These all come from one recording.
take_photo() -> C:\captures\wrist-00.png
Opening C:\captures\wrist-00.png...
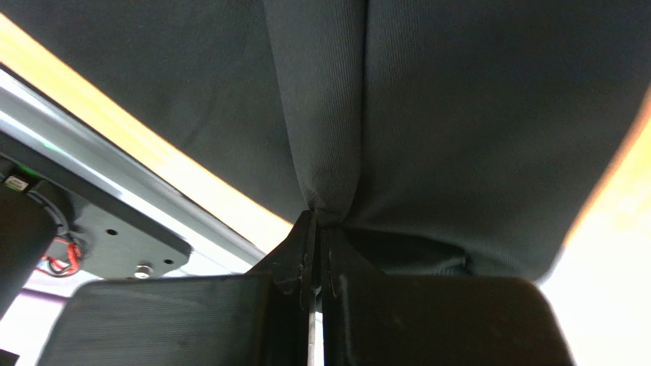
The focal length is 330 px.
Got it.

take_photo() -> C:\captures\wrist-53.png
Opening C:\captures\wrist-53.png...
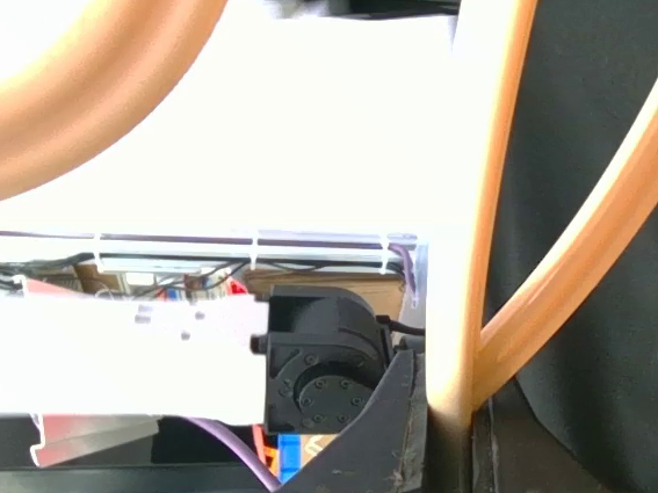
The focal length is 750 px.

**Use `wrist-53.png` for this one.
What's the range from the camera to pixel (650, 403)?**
approximately 19.2 cm

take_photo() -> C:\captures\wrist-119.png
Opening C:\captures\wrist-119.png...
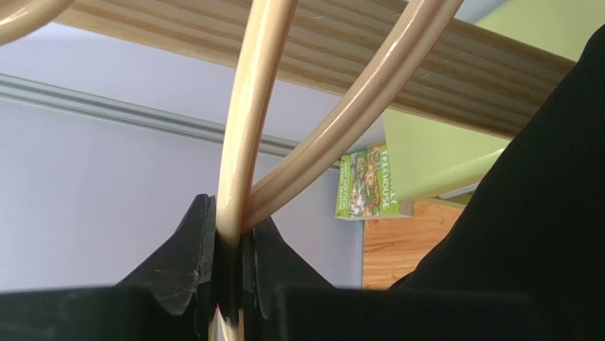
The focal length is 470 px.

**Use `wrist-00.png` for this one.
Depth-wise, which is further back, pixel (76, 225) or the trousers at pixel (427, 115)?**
pixel (76, 225)

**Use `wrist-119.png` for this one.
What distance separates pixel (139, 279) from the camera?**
approximately 8.2 cm

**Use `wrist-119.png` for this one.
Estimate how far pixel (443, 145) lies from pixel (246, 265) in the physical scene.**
approximately 45.3 cm

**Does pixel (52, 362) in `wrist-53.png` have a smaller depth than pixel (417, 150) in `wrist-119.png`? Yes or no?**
yes

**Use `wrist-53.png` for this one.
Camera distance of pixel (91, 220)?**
approximately 83.7 cm

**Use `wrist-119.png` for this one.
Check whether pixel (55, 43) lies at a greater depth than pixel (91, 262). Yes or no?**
no

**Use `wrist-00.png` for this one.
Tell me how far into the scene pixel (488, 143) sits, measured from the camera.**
approximately 15.3 cm

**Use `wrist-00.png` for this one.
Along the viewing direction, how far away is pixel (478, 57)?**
approximately 12.9 cm

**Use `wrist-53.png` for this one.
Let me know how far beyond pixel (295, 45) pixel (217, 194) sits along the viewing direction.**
approximately 13.1 cm

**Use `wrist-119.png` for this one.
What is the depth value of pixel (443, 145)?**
approximately 51.7 cm

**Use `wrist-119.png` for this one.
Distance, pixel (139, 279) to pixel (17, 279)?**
approximately 79.8 cm

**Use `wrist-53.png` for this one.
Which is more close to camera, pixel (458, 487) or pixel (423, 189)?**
pixel (458, 487)

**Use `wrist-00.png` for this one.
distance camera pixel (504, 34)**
approximately 12.3 cm

